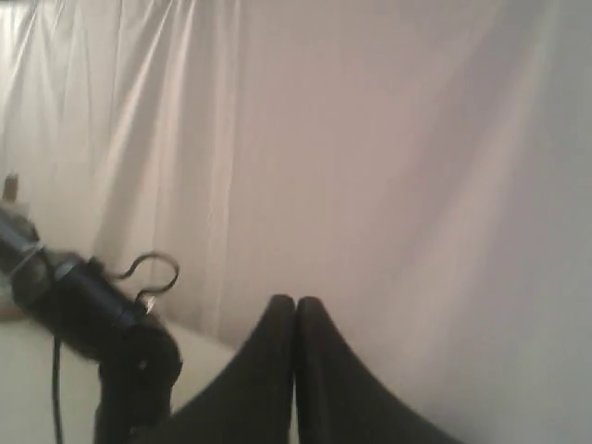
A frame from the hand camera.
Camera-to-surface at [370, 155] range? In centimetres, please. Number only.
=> 83.0
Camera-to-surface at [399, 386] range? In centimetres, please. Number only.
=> 82.4
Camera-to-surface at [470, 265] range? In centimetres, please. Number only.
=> 75.6
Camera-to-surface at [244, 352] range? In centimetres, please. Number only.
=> 8.5
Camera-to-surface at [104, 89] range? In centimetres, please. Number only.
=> 122.5
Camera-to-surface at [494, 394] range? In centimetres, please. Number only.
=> 74.2
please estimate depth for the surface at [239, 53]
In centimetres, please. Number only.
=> 97.4
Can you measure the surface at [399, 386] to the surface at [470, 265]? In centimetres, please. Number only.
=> 25.8
